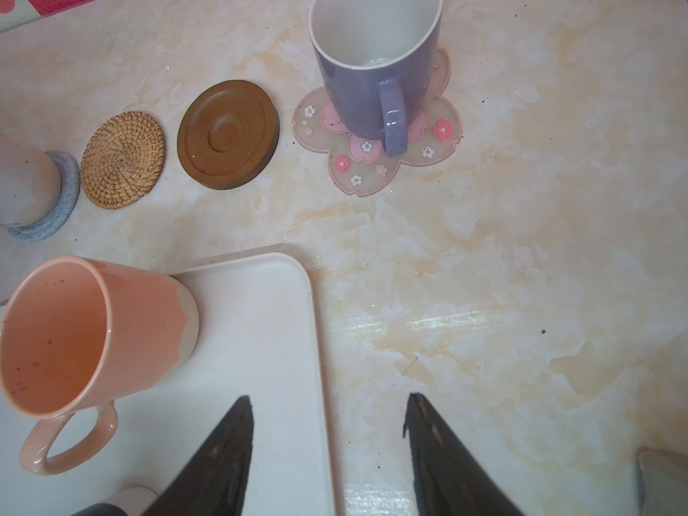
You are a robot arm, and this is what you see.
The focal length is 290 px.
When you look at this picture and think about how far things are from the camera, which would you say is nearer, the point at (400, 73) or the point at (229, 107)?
the point at (400, 73)
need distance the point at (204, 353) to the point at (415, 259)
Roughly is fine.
0.20 m
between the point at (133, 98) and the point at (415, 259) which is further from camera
the point at (133, 98)
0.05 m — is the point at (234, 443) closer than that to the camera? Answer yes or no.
no
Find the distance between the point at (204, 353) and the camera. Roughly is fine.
0.25 m
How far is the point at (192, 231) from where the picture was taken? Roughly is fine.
0.28 m
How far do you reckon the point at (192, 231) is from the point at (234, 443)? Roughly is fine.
0.24 m
